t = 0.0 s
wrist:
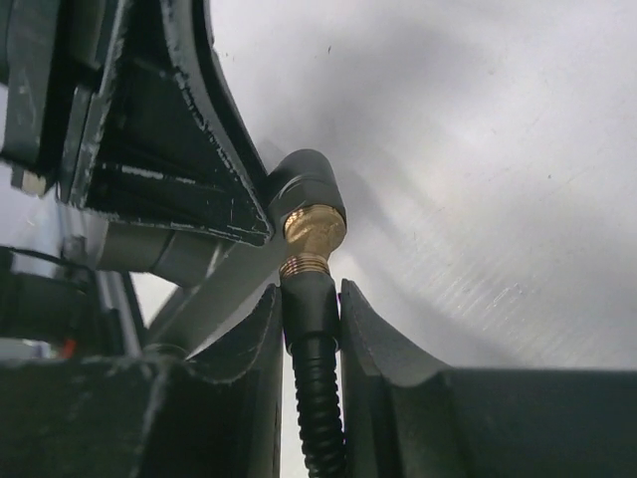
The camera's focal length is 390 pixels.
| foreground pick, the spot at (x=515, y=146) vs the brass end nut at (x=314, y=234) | the brass end nut at (x=314, y=234) |
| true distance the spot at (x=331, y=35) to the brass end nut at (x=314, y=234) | 0.202m |
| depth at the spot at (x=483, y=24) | 0.221m |
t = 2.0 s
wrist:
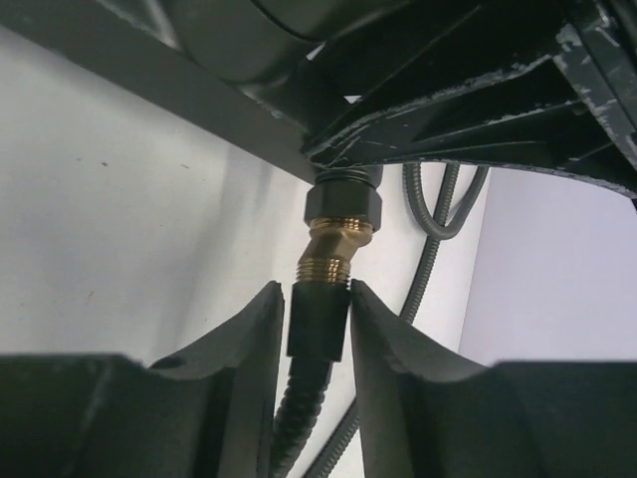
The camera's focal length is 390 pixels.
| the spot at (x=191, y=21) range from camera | 0.109m |
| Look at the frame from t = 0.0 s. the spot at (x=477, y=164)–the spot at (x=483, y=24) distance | 0.085m |
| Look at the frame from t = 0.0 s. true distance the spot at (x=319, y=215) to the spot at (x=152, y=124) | 0.070m |
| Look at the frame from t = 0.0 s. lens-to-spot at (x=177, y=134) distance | 0.150m |
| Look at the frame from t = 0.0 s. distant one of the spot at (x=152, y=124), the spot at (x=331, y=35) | the spot at (x=331, y=35) |
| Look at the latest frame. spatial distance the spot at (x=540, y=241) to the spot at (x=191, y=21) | 0.582m |
